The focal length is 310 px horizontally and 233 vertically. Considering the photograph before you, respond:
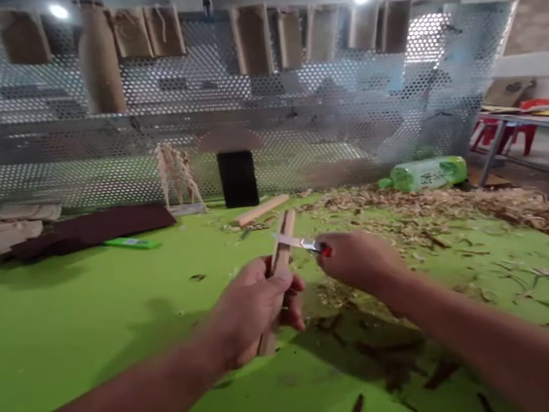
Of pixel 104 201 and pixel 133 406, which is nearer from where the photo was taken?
pixel 133 406

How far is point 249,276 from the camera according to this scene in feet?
1.059

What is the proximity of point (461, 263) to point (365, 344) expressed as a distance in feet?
0.800

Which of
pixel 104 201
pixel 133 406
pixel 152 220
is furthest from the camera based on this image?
pixel 104 201

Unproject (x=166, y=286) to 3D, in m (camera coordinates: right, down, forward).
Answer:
(-0.160, 0.158, 0.461)

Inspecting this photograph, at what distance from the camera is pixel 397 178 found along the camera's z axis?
76.5 centimetres

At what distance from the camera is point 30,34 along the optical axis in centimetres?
48.3

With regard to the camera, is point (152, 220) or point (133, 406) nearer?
point (133, 406)

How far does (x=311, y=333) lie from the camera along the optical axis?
1.195ft

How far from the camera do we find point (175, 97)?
17.671 feet

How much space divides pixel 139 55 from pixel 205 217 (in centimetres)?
42.7

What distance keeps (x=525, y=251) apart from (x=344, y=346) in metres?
0.370

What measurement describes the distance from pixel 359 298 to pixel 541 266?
28.0 centimetres

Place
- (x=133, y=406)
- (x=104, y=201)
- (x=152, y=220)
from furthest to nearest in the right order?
(x=104, y=201) → (x=152, y=220) → (x=133, y=406)

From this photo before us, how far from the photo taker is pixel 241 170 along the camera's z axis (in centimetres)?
71.0

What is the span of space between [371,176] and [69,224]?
0.763 metres

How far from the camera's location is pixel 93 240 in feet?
1.967

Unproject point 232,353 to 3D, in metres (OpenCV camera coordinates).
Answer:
(-0.035, 0.164, 0.265)

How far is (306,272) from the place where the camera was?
0.477 m

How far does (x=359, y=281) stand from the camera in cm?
34.6

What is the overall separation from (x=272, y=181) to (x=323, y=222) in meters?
0.289

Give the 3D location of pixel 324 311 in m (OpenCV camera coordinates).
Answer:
(0.063, 0.175, 0.395)
